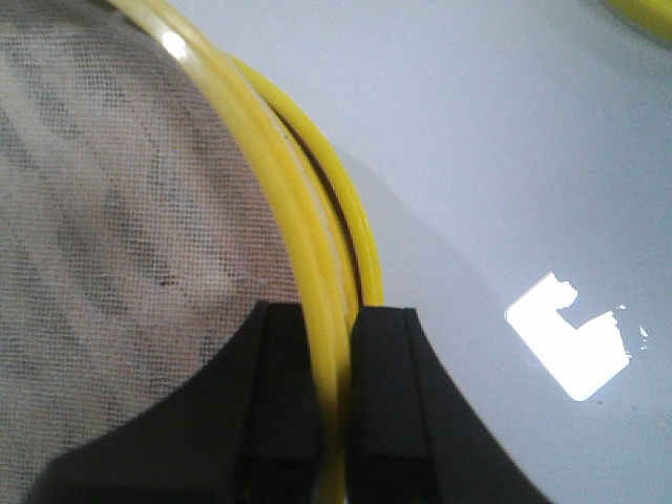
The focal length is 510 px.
Prompt: What's the length of the vector from the point at (354,432) to the point at (237,133)? Measure in cm.
Response: roughly 5.6 centimetres

Prompt: What's the z-distance of the point at (237,133) from the camera? Measure in cm.
Response: The camera is 9.6 centimetres from the point at (237,133).

Prompt: What is the range offset of the point at (77,343) behind the point at (354,432)? Measure in cm.
Response: The point at (77,343) sits 7.4 centimetres further back.

